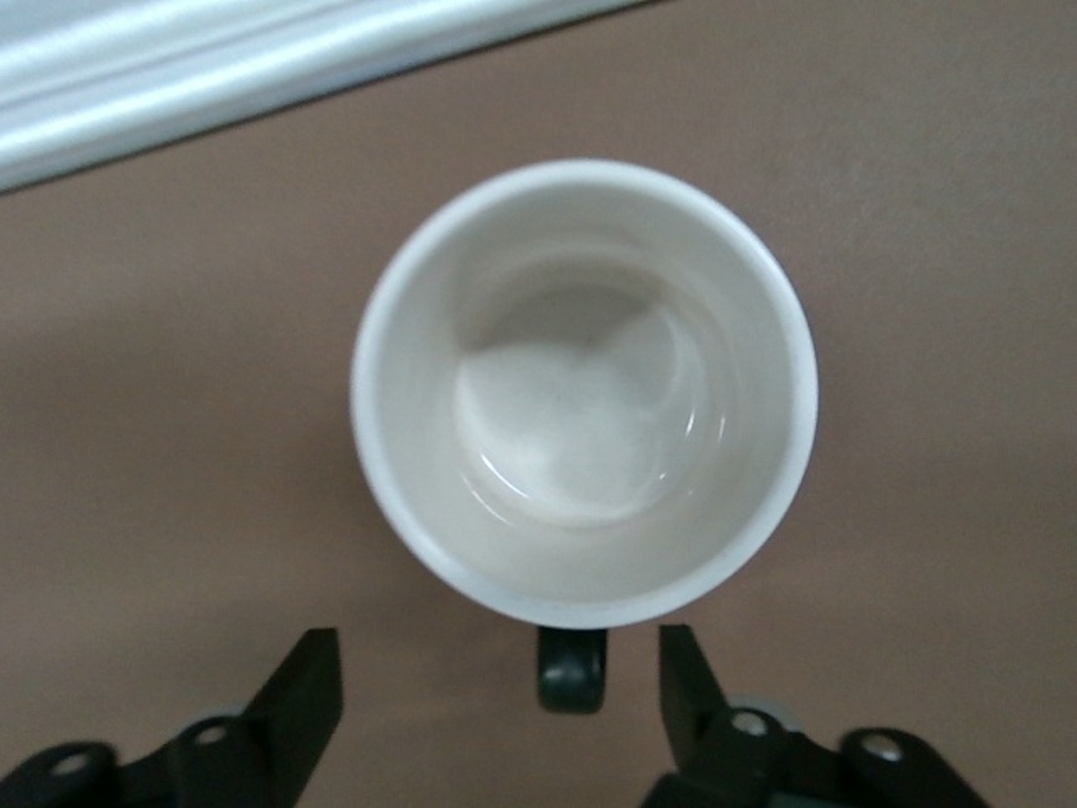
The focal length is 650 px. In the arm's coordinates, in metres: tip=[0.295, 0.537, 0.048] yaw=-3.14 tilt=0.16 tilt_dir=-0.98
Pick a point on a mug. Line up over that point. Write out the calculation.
Mug: at (584, 388)
Going straight down, the gripper lands at: (521, 593)
Offset right in the picture ~ 0.021 m
Offset up in the picture ~ 0.066 m
Picture right, in the arm's axes = (cos(yaw), sin(yaw)) = (cos(-3.14), sin(-3.14)) = (-1.000, -0.002)
Picture up, in the arm's axes = (-sin(yaw), cos(yaw)) = (0.002, -1.000)
Move = offset right * picture right + offset up * picture up = 0.021 * (-1.000, -0.002) + 0.066 * (0.002, -1.000) = (-0.021, -0.066) m
Target = tip + move = (0.295, 0.537) + (-0.021, -0.066) = (0.274, 0.471) m
Length of the move = sqrt((-0.021)**2 + (-0.066)**2) = 0.069 m
Lined up before moving (within 0.02 m)? 0.069 >= 0.02, so no
